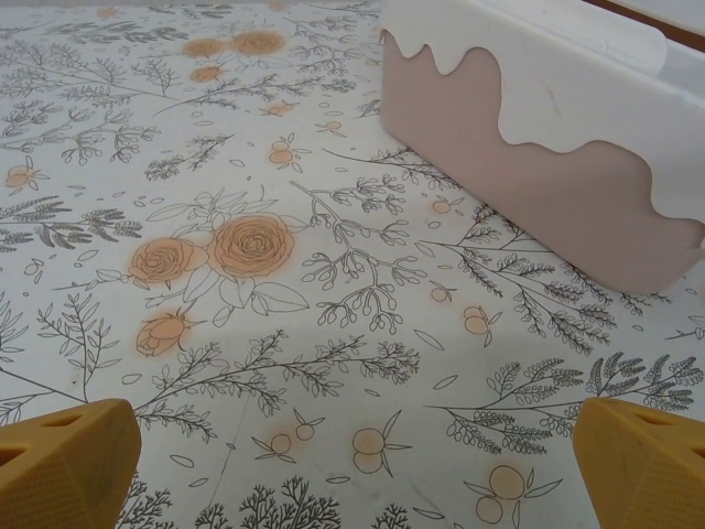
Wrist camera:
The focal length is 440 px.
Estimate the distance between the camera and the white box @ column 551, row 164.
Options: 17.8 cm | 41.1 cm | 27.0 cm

17.8 cm

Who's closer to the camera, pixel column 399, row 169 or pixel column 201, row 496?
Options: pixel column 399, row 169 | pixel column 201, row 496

pixel column 201, row 496

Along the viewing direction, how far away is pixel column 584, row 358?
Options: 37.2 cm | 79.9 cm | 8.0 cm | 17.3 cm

17.3 cm

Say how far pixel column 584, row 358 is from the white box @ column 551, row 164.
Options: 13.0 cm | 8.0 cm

8.0 cm

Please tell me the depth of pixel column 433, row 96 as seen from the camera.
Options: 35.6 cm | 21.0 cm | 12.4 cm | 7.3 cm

21.0 cm

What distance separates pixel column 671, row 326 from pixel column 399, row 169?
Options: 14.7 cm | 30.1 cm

14.7 cm

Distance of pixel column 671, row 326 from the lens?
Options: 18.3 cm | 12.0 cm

18.3 cm

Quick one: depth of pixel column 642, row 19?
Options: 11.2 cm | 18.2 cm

18.2 cm

